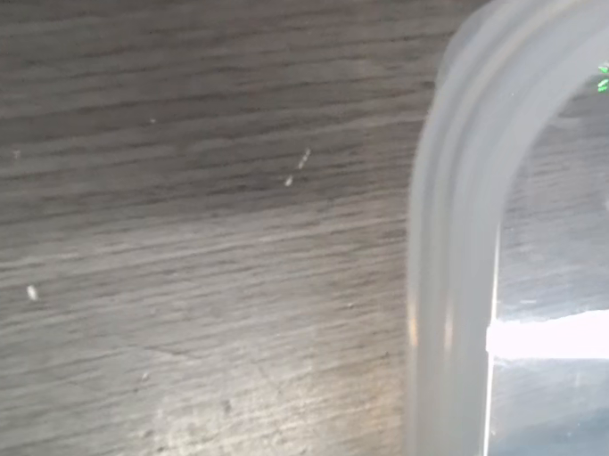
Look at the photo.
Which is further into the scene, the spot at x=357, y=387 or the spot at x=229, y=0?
The spot at x=357, y=387 is further.

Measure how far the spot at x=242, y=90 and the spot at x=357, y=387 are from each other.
About 72 mm apart.

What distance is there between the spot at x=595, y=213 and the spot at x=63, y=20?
I'd say 121 mm.

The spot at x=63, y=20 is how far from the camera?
121 mm or so.

